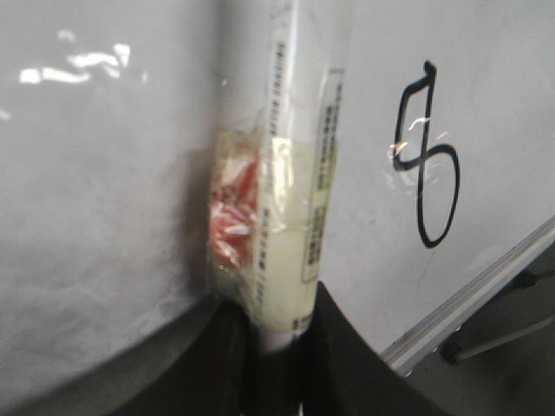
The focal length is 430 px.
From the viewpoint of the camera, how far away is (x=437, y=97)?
16.4cm

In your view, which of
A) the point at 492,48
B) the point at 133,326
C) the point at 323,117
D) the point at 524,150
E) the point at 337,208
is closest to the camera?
the point at 323,117

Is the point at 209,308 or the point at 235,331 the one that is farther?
the point at 209,308

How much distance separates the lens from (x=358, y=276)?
167 millimetres

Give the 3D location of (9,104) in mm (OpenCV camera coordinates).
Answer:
(-48, -15, 77)

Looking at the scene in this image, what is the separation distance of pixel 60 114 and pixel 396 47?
4.09 inches

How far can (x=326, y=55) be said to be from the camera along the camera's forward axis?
8.1 centimetres

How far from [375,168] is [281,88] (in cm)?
8.0

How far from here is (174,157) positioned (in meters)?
0.101

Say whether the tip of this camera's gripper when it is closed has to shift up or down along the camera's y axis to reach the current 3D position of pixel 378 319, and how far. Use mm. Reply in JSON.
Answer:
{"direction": "down", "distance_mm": 23}

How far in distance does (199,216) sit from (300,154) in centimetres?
3.9

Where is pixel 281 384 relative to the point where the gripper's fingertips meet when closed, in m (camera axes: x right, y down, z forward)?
(0.001, 0.010, -0.020)

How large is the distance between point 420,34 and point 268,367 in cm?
11.7

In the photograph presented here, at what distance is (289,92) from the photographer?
0.081 m

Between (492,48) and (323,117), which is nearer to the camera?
(323,117)

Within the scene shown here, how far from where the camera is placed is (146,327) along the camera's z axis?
11.1 centimetres

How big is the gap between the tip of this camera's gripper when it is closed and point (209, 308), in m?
0.020

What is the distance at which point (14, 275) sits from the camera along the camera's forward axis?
0.284 ft

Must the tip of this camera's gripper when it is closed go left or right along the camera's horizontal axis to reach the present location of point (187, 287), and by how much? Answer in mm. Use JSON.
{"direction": "left", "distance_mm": 24}

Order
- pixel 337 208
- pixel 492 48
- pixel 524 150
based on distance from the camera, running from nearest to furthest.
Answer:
pixel 337 208, pixel 492 48, pixel 524 150

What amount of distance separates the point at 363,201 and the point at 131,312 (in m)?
0.087

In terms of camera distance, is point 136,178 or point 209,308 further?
point 209,308

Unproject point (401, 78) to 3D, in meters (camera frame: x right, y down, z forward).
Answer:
(0.042, -0.038, 0.147)

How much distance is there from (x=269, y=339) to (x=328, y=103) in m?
0.052

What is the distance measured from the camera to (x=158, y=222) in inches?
4.08

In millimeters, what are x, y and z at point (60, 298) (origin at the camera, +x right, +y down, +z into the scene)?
(-48, 24, 94)

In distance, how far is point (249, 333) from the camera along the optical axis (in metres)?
0.090
